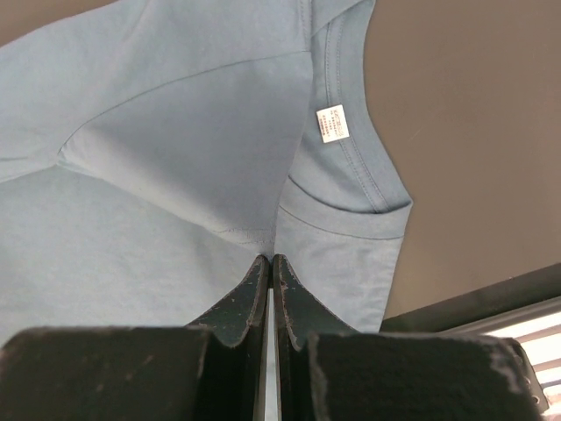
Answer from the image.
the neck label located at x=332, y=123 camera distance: 0.26 metres
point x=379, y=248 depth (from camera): 0.29 metres
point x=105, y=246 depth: 0.34 metres
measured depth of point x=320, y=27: 0.25 metres
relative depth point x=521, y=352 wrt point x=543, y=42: 0.05 metres
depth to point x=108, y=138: 0.28 metres
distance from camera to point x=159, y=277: 0.34 metres
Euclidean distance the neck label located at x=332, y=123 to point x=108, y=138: 0.18 metres
